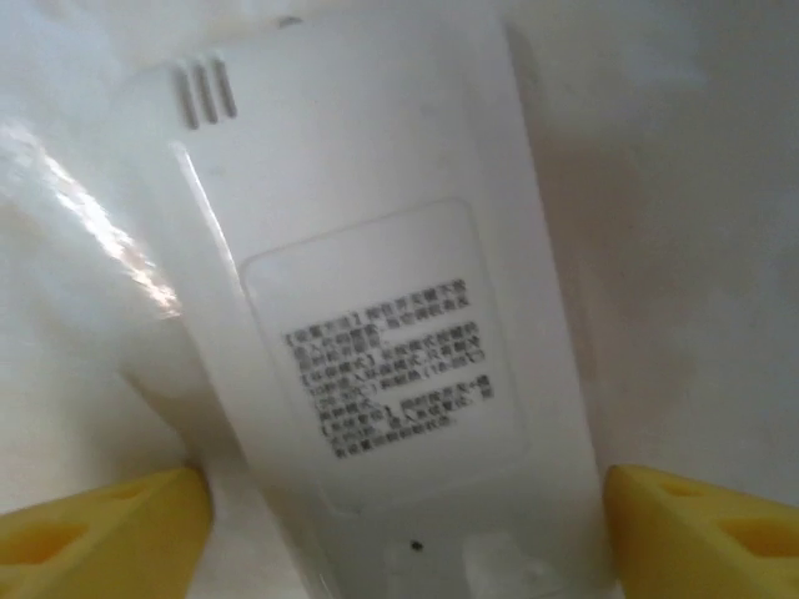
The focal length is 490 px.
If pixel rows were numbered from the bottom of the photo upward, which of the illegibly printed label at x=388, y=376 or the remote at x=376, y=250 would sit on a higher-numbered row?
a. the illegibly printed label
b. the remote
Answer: b
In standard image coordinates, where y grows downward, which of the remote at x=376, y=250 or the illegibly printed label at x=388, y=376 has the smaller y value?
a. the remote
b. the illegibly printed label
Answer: a
